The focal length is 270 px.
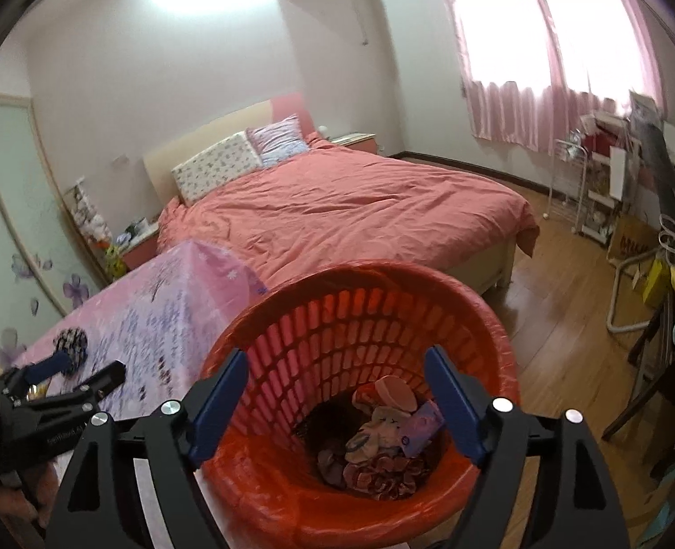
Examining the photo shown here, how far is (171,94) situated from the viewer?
5.171ft

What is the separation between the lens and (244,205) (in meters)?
1.401

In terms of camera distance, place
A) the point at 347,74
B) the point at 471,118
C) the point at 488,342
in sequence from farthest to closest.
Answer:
the point at 347,74 > the point at 471,118 > the point at 488,342

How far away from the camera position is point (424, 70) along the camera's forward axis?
203.1 centimetres

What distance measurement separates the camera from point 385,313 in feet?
1.059

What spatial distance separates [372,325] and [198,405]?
0.283 meters

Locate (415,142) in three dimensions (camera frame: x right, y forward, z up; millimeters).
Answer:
(863, 2736, 1471)

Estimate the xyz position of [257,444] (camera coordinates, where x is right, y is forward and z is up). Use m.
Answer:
(-0.079, 0.225, -0.167)

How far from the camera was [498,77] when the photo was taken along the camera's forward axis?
4.750 feet

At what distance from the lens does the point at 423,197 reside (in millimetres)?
937

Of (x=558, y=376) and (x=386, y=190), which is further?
(x=386, y=190)

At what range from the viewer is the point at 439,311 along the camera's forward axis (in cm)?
26.3

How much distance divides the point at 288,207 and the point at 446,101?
79.00 inches

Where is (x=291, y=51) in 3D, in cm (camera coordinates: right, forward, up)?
(-41.8, 186.1, 203.3)

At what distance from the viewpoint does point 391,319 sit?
0.325 m

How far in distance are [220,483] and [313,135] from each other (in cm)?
246.1

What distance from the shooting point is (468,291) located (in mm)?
228

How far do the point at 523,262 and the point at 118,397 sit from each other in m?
1.591

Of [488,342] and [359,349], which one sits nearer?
[488,342]

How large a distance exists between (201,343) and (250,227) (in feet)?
3.044

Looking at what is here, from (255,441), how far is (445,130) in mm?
2845

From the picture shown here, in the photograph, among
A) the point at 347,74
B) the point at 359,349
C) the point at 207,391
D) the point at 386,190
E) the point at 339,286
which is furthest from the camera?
the point at 347,74

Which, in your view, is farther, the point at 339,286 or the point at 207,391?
the point at 339,286
